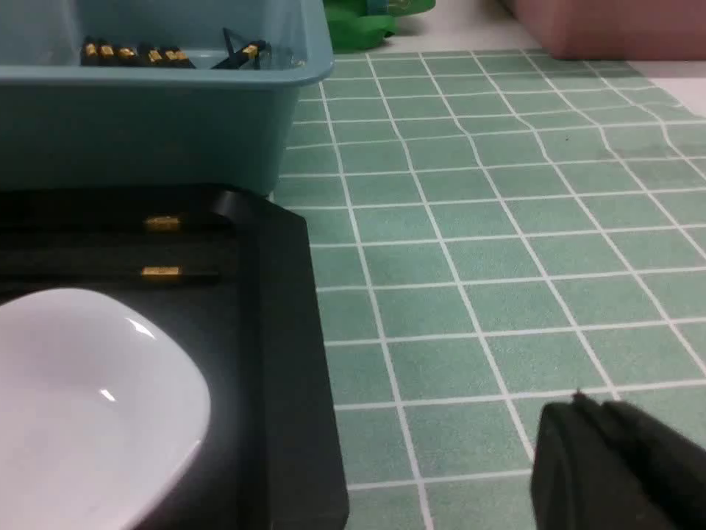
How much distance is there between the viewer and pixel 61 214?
366 millimetres

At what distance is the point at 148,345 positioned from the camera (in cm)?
26.2

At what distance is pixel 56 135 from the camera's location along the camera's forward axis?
35.0 centimetres

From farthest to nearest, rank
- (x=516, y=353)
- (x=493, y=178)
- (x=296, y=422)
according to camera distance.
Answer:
(x=493, y=178) → (x=516, y=353) → (x=296, y=422)

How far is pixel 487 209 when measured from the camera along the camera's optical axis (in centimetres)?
39.7

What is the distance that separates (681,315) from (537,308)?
0.226 ft

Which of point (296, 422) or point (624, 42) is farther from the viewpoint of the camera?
point (624, 42)

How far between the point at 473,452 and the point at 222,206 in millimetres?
195

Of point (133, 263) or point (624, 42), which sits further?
point (624, 42)

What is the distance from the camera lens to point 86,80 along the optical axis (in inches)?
12.42

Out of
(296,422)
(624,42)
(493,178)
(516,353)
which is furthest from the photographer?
(624,42)

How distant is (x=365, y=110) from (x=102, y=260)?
23.5 centimetres

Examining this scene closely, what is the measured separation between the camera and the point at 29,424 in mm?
258

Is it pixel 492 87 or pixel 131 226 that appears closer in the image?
pixel 131 226

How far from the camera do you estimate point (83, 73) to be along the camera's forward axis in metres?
0.318

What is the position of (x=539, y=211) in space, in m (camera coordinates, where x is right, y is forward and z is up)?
(0.110, 0.397, 0.031)

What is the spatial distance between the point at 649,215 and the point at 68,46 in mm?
462

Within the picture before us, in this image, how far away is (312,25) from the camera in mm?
397

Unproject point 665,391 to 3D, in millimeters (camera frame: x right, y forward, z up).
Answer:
(135, 294, -55)

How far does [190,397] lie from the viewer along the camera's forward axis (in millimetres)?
237

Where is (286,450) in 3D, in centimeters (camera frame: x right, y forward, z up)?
(-2.2, 22.1, -6.2)

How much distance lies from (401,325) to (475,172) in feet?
0.497

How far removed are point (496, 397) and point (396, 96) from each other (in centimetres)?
29.4
